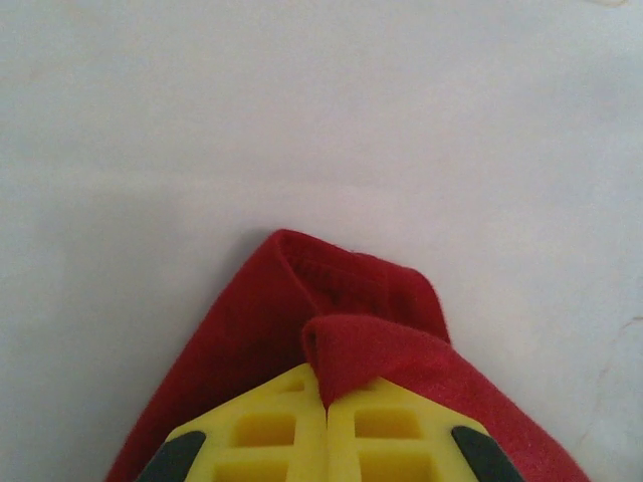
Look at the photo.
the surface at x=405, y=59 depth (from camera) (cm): 14.4
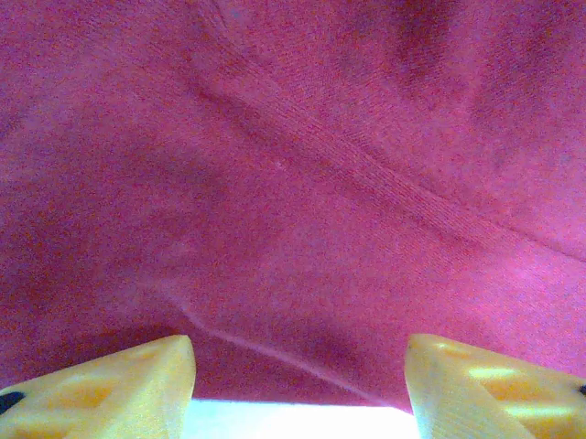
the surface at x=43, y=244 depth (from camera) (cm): 8.6
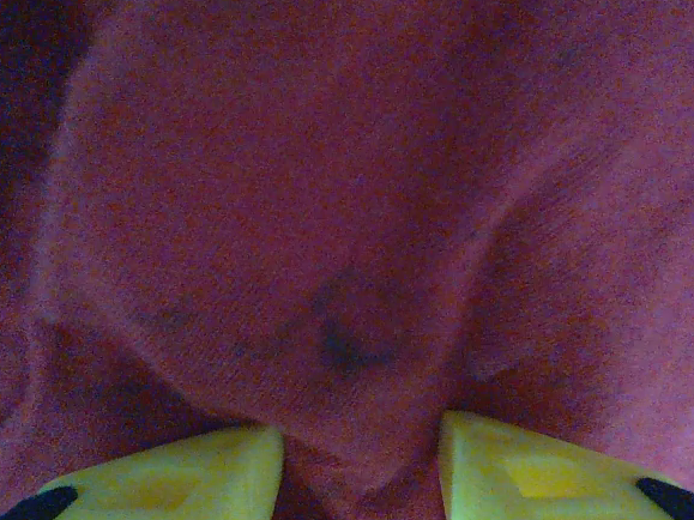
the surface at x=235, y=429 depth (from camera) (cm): 8.2
